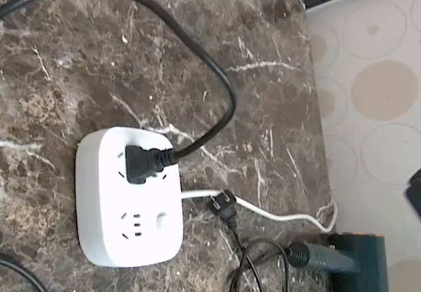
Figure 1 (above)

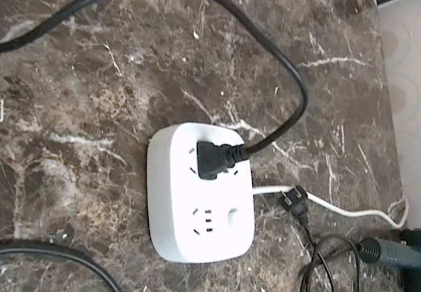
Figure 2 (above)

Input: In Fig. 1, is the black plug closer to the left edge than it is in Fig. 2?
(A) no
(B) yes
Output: B
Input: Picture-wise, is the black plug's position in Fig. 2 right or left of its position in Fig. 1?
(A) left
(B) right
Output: B
